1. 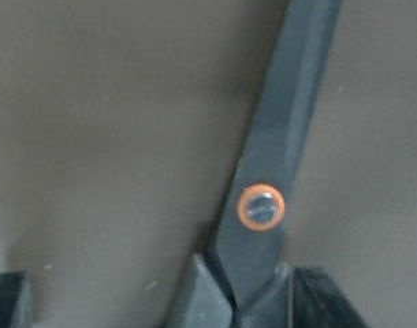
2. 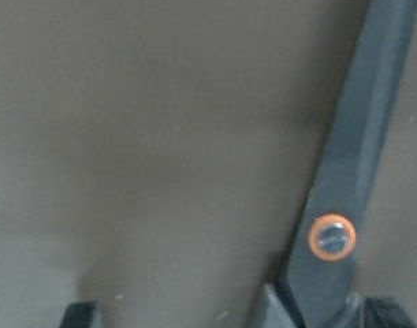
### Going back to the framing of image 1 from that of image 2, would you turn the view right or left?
right

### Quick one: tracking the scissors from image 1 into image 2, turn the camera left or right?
right

